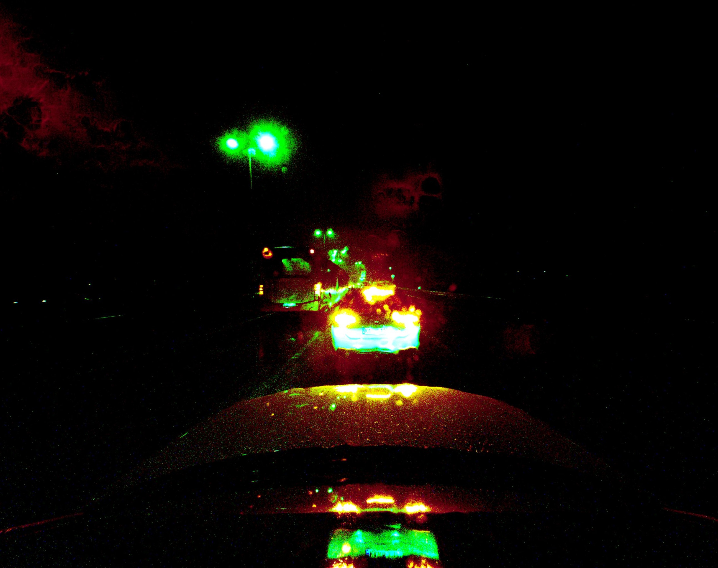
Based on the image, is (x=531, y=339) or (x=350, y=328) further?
(x=531, y=339)

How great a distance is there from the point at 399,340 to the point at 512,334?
4.75m

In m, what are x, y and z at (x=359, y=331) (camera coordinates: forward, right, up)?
(4.82, -0.09, -0.87)

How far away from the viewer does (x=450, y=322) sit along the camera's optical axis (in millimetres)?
10061

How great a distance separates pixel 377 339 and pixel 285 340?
7123 millimetres

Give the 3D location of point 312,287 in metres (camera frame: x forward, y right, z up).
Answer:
(10.95, -2.09, -0.20)

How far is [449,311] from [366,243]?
10.3m

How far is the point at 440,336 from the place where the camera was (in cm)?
763

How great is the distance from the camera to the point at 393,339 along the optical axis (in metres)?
4.73

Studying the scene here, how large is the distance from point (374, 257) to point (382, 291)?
0.73 m

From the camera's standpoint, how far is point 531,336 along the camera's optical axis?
7369 millimetres

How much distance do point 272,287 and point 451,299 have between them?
47.2 ft

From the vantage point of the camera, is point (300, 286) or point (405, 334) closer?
point (405, 334)

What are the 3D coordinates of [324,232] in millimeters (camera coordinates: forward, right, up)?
(45594, -6718, 8369)

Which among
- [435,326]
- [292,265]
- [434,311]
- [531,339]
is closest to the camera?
[531,339]

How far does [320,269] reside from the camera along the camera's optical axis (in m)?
11.1

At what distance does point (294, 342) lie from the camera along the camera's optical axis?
10.8 metres

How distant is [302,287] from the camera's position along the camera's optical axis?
10.9 meters

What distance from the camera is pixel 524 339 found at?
7039 millimetres

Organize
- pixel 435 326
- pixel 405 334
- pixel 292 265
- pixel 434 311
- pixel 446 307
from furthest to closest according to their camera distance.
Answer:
pixel 446 307 > pixel 434 311 > pixel 292 265 > pixel 435 326 > pixel 405 334

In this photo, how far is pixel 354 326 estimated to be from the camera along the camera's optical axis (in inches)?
191

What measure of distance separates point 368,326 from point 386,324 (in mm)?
318

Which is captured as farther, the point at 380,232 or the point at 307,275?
the point at 307,275
